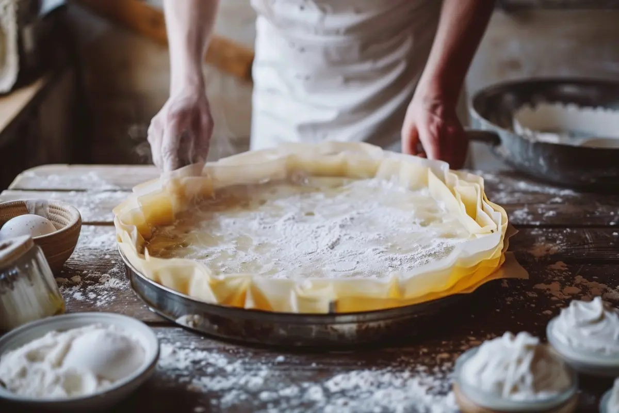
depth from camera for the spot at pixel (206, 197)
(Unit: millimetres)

Around 1020 millimetres

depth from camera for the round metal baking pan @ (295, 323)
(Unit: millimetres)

Around 769 millimetres

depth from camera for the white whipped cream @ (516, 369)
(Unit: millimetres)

Around 692 millimetres

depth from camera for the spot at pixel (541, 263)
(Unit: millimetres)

Around 925 millimetres

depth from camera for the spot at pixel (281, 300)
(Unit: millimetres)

Around 770 millimetres

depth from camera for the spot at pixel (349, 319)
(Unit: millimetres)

Around 771 millimetres

